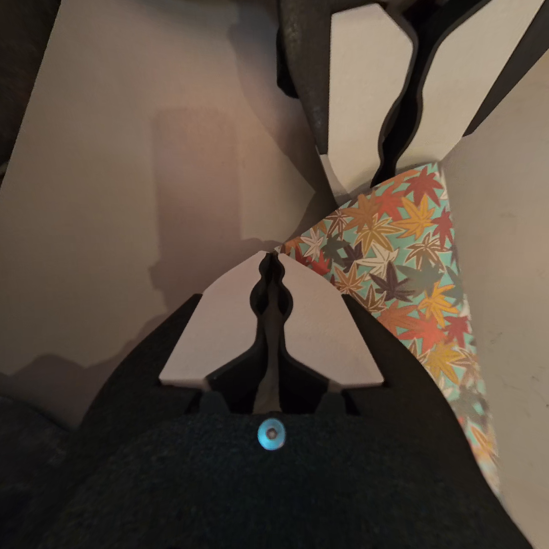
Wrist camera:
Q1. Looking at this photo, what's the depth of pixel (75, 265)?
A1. 14.5 centimetres

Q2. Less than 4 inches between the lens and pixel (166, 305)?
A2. no

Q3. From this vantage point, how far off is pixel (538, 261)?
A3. 15.1 centimetres

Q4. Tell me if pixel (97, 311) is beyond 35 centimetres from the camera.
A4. no

